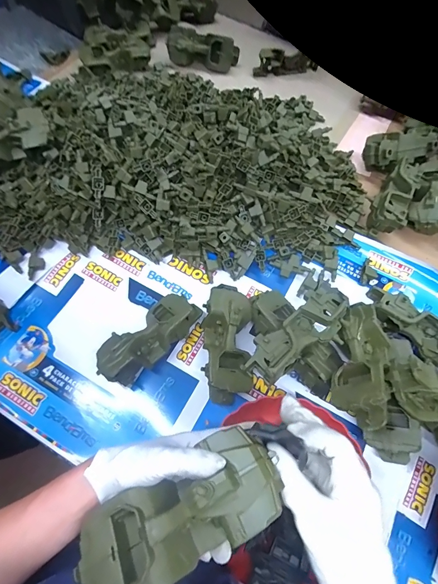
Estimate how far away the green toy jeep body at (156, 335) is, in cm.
56.1
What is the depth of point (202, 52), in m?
0.849
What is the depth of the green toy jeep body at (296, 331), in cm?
49.3
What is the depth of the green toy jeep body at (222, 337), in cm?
56.2
